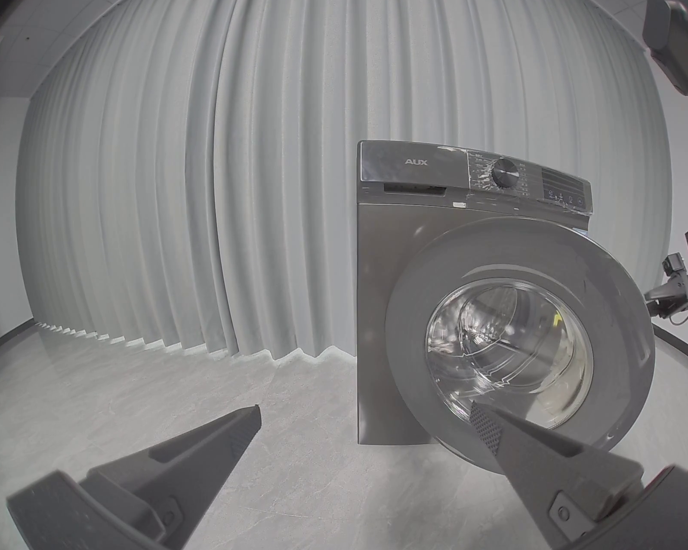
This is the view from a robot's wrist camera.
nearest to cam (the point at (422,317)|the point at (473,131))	the point at (422,317)
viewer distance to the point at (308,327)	1056 mm
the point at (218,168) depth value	871 mm
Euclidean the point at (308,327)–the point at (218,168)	829 mm
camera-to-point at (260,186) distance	912 mm
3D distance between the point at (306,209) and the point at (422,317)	692 mm
